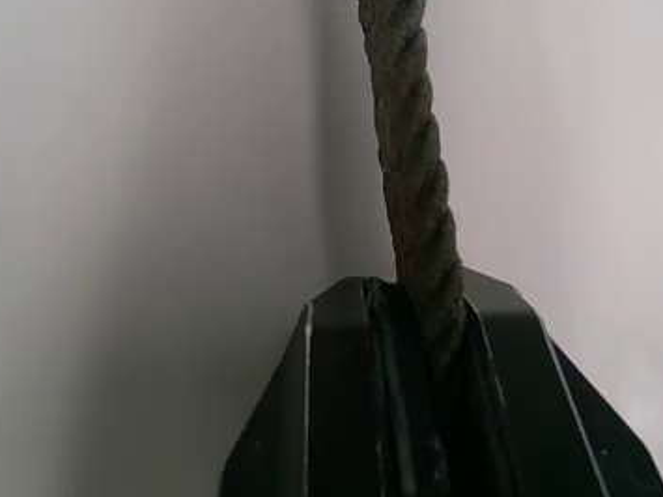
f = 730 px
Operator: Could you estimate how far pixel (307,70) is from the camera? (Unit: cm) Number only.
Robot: 10.7
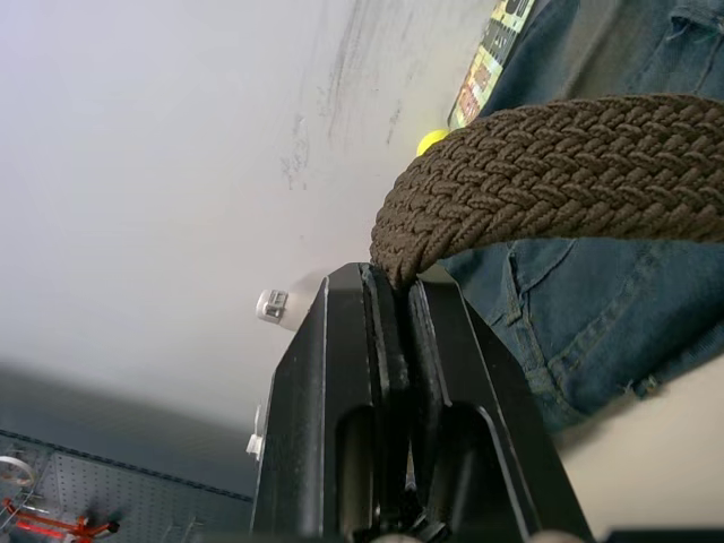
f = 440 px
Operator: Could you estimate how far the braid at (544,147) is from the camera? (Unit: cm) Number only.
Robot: 7.7
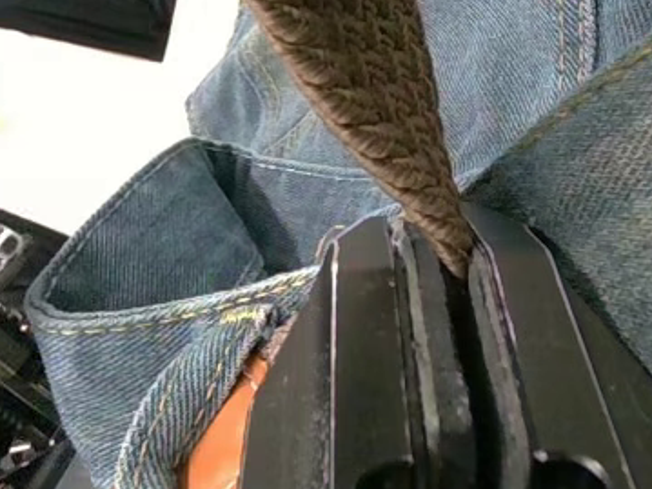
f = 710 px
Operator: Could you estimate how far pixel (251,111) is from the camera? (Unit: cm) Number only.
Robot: 22.0
